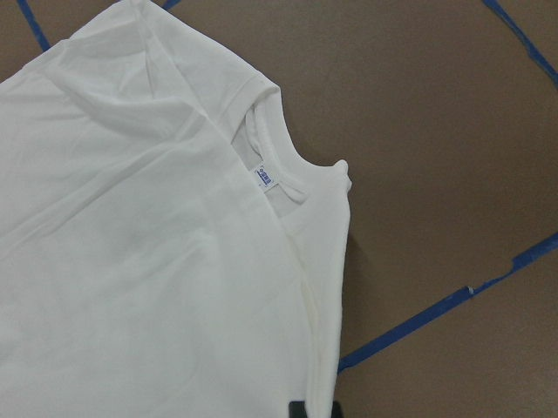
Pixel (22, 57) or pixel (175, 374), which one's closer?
Pixel (175, 374).
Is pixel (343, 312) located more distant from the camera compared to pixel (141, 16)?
No.
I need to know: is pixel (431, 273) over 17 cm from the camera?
Yes.
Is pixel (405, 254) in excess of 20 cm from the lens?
Yes.
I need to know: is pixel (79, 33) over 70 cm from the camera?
No.
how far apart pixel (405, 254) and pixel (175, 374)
~21.9 cm.
